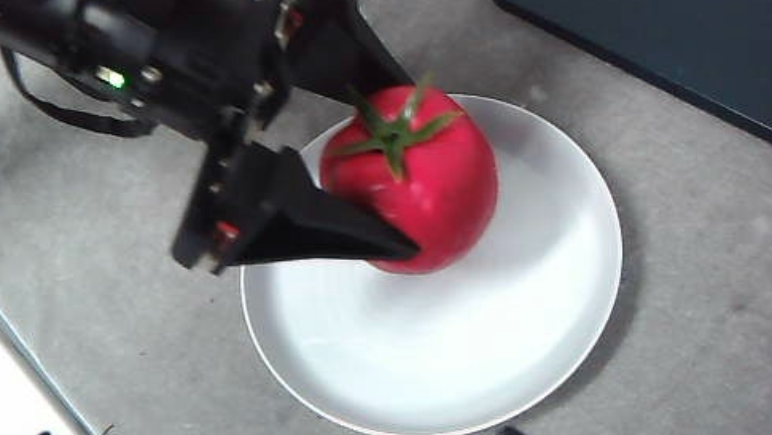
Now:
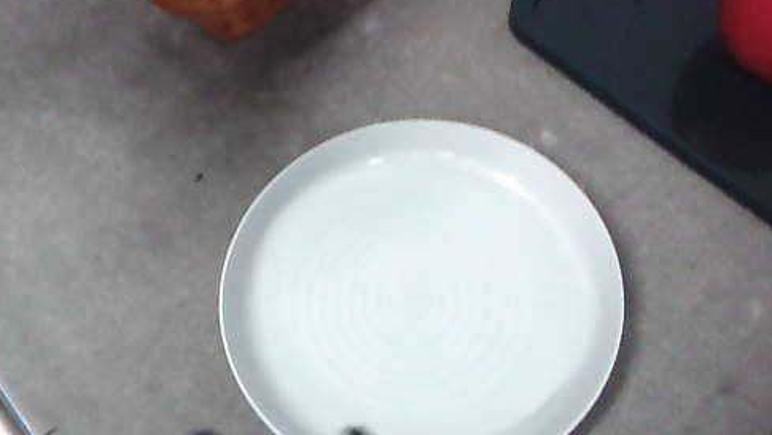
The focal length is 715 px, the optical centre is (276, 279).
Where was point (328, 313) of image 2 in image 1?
[345, 288]
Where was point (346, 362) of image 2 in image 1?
[365, 331]
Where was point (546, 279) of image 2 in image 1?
[548, 227]
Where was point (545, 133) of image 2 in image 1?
[534, 91]
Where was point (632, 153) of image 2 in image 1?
[621, 95]
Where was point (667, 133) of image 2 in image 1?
[652, 69]
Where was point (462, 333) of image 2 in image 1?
[472, 289]
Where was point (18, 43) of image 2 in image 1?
[49, 91]
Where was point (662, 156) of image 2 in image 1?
[652, 93]
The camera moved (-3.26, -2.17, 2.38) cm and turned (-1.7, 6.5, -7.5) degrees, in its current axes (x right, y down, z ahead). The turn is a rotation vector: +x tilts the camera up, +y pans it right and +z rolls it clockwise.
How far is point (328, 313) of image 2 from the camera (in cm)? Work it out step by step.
Same point in image 1: (345, 288)
Lens distortion: small
Without the rotation = (345, 288) rotated by (1.7, -6.5, 7.5) degrees = (264, 270)
Disparity in x = 264 - 328 = -64 px
Pixels from centre = 264 - 276 = -12 px
Depth = (focal length × move right - pixels from centre × move ahead) / disparity = (715 × (-3.26) - (-12) × 2.38) / (-64) = (-2330.9 - (-28.56)) / (-64) = -2302.34 / (-64) = 36.0 cm
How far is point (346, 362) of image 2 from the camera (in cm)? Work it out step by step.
Same point in image 1: (365, 331)
Lens distortion: small
Without the rotation = (365, 331) rotated by (1.7, -6.5, 7.5) degrees = (277, 315)
Disparity in x = 277 - 346 = -69 px
Pixels from centre = 277 - 276 = 1 px
Depth = (focal length × move right - pixels from centre × move ahead) / disparity = (715 × (-3.26) - 1 × 2.38) / (-69) = (-2330.9 - 2.38) / (-69) = -2333.28 / (-69) = 33.8 cm
